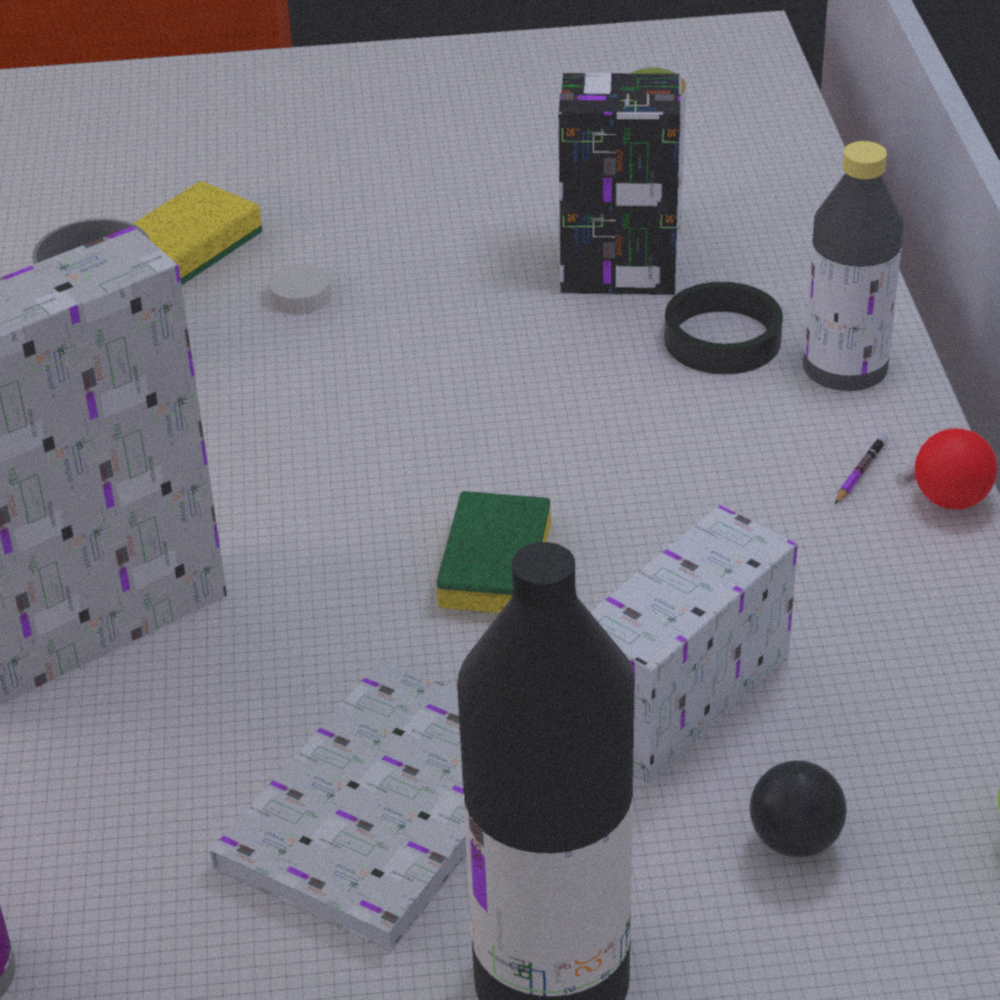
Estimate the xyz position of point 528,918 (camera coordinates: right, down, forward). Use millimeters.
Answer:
(15, 217, 1116)

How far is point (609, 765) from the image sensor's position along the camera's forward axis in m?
1.057

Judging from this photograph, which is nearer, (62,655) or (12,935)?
(12,935)

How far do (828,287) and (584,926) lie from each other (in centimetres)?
61.9

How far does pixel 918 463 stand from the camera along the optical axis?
149.8cm

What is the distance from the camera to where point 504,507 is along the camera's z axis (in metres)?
1.492

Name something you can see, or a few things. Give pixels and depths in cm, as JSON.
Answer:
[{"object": "pencil", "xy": [861, 466], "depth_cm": 154.3}]

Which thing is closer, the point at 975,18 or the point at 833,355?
the point at 833,355

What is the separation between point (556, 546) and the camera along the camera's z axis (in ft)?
3.357

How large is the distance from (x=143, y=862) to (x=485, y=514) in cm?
35.2

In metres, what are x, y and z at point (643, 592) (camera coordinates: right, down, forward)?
(0.087, 0.056, 1.313)

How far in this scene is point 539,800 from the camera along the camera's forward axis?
105.6 centimetres

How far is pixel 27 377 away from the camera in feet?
4.162

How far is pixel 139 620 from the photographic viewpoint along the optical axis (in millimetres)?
1427

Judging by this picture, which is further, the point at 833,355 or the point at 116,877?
the point at 833,355

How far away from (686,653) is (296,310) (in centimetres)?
56.6

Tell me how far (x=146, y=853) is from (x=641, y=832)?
0.975 ft

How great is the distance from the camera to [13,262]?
1.790m
